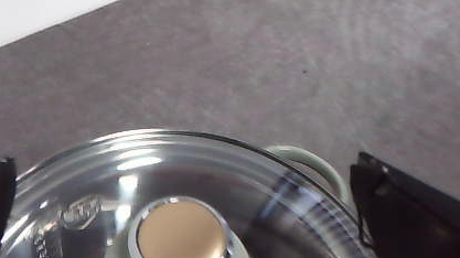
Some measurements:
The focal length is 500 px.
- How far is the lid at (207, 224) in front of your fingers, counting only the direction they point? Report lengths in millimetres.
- approximately 83 mm
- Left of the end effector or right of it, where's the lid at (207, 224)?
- right
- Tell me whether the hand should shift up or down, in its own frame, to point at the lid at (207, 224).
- down
